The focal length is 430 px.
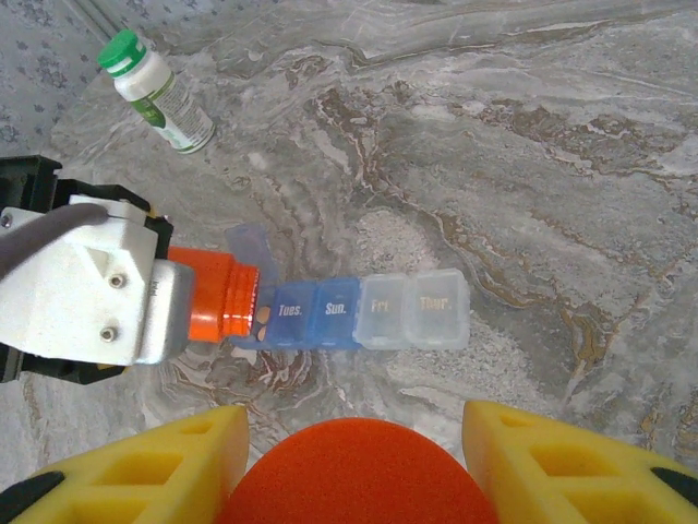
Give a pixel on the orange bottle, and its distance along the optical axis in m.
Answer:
(213, 309), 0.224 m

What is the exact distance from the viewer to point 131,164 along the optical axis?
1.536ft

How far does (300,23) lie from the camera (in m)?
0.482

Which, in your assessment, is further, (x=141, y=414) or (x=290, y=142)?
(x=290, y=142)

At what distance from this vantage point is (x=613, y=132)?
0.255 m

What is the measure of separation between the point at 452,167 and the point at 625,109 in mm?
109

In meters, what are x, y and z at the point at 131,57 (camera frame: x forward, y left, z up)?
(0.353, 0.183, 0.172)

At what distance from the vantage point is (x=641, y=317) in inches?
7.85

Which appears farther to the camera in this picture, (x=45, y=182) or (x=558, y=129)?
(x=558, y=129)

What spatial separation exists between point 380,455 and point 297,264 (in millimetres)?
235

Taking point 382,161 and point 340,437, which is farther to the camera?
point 382,161

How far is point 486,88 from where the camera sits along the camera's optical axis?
0.315 metres

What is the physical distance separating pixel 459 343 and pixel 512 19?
11.20 inches

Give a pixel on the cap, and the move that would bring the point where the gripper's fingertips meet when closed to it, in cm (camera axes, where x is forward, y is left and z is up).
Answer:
(360, 491), offset (-2.7, -0.1, -0.1)

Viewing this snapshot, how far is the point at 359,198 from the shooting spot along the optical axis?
30.9cm

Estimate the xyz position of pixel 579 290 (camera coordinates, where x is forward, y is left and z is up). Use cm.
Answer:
(21.6, -11.7, -1.5)

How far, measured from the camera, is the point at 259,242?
323 mm

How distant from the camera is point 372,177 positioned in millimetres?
314

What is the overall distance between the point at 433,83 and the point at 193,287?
25.7 centimetres
